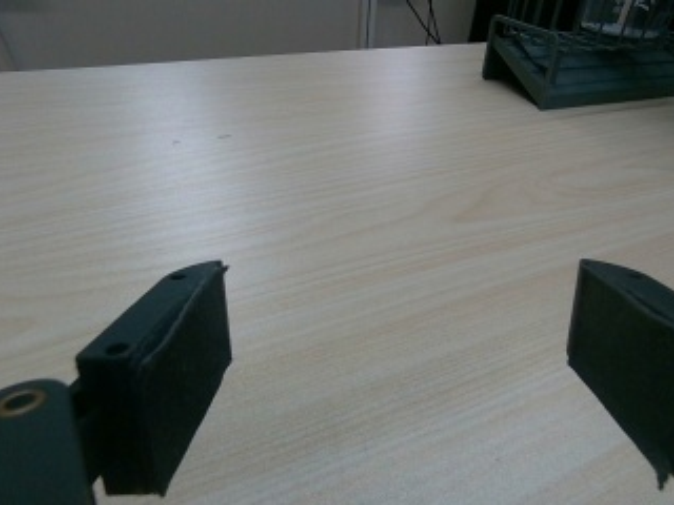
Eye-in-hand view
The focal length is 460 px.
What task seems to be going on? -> No clear task is visible; the open gripper is holding nothing above a mostly empty tabletop.
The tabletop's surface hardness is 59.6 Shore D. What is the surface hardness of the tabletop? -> 59.6 Shore D
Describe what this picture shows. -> Two dark gripper fingers are held open over a pale wood-grain tabletop, with part of a dark wire rack at the far right and some thin black cables behind the table.
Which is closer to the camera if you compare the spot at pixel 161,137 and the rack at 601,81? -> the spot at pixel 161,137
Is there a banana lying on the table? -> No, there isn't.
